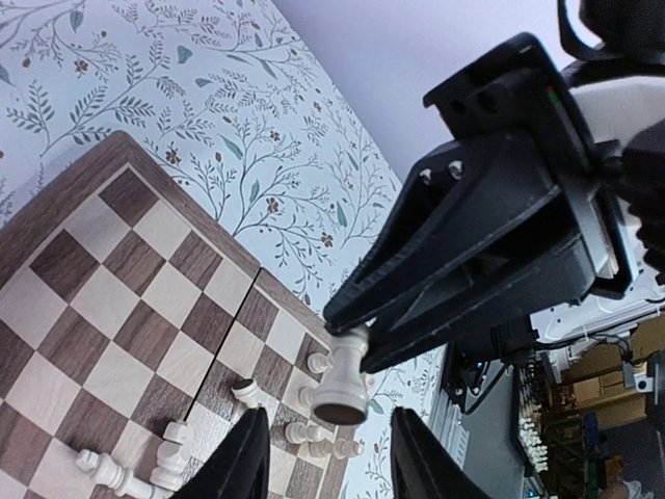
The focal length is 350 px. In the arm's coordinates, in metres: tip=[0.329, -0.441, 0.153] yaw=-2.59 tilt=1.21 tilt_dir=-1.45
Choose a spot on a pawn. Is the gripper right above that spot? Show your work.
Pawn: at (298, 434)
Where the gripper would land: (331, 423)
Offset right in the picture: about 0.089 m (measured in the arm's xy plane; from this camera angle, the point appears left of the landing spot)
Offset up in the picture: about 0.000 m
Picture right, in the arm's axes = (cos(yaw), sin(yaw)) = (cos(-2.59), sin(-2.59)) = (-0.852, -0.524)
Picture up, in the arm's axes = (-sin(yaw), cos(yaw)) = (0.524, -0.852)
Move = offset right * picture right + offset up * picture up = 0.089 * (-0.852, -0.524) + 0.000 * (0.524, -0.852) = (-0.076, -0.047) m
Target = tip + move = (0.329, -0.441) + (-0.076, -0.047) = (0.253, -0.488) m
Length of the move = sqrt((-0.076)^2 + (-0.047)^2) = 0.089 m
Lined up (within 0.02 m)? 0.089 >= 0.02, so no
